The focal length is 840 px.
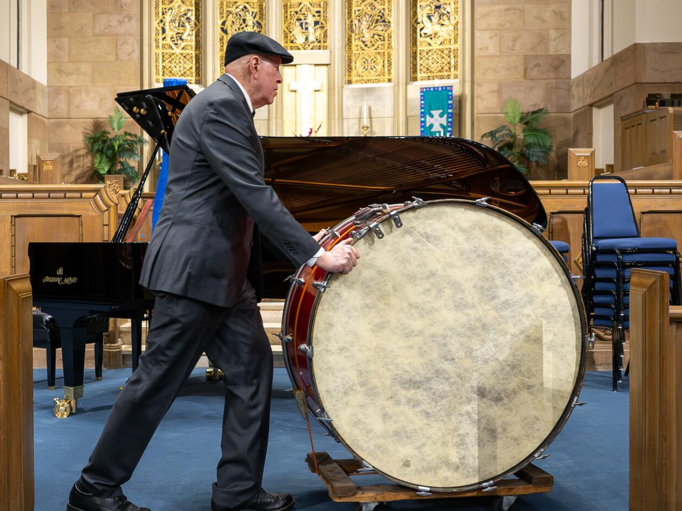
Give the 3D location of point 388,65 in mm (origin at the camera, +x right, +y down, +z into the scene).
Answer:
(747, -3031, 13414)

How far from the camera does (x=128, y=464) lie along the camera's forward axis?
269 cm

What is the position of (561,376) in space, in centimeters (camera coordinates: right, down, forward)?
(72, 39, 279)

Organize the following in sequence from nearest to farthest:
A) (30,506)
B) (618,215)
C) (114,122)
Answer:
(30,506) → (618,215) → (114,122)

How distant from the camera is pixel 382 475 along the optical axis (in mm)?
2707

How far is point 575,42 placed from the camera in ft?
40.7

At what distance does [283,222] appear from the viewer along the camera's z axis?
2.56 m

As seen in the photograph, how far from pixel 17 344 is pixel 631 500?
1903mm

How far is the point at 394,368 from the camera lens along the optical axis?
269cm

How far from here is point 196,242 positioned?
2.64 m

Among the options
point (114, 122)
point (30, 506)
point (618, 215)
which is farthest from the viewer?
point (114, 122)

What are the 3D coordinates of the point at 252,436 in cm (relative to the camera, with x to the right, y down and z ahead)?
(-29, 59, 276)

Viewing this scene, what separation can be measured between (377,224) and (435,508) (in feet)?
3.46

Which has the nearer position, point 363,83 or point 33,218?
point 33,218

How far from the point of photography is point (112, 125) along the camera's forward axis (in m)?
12.2

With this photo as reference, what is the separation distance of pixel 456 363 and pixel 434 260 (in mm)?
337

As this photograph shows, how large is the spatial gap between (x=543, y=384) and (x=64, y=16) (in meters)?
11.6

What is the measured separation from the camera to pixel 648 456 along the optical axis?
2.47 meters

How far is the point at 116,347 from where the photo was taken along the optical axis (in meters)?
6.30

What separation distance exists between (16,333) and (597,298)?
4.03m

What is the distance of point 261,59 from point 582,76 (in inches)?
403

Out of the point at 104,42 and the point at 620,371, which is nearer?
the point at 620,371
